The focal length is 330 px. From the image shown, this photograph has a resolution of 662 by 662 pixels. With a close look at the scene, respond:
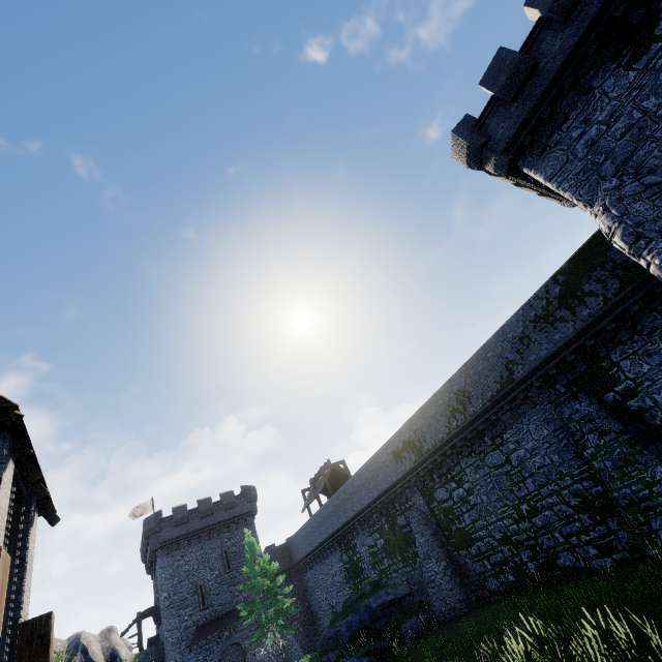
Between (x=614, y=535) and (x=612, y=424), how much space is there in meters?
4.87

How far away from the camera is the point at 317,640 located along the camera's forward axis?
34875 millimetres

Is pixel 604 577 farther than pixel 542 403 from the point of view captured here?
No

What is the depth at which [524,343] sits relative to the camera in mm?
16109

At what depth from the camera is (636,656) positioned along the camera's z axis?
7.28 m

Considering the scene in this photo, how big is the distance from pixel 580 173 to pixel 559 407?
32.8 feet

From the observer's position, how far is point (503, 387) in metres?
17.1

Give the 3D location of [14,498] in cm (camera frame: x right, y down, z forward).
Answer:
(-929, 491, 973)

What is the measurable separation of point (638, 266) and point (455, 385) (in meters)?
9.91

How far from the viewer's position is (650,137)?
33.8ft

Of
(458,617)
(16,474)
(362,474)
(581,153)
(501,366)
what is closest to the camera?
(16,474)

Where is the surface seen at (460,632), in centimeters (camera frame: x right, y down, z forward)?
(615, 1428, 1568)

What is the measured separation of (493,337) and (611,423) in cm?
598

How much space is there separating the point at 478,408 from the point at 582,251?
9078 mm

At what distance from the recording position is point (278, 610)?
26797 mm

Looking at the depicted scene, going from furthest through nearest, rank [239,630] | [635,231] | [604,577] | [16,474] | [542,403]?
[239,630] > [542,403] > [604,577] > [635,231] > [16,474]

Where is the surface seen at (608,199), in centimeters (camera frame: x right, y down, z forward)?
(918, -436, 1094)

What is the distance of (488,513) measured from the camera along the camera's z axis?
18500 mm

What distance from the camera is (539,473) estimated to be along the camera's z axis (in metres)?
16.2

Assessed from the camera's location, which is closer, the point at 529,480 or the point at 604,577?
the point at 604,577

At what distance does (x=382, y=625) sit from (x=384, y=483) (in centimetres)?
804

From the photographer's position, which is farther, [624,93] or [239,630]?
[239,630]

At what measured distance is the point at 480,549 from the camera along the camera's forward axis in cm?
1900
